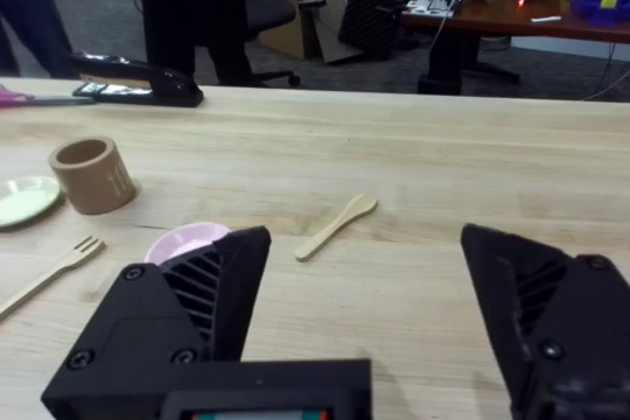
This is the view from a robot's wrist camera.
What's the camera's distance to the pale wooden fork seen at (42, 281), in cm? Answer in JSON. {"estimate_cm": 35.9}
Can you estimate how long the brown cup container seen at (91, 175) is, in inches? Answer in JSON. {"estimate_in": 3.1}
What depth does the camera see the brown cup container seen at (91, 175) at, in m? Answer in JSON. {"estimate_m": 0.404}
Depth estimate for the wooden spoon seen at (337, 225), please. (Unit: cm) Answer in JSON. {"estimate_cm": 41.0}
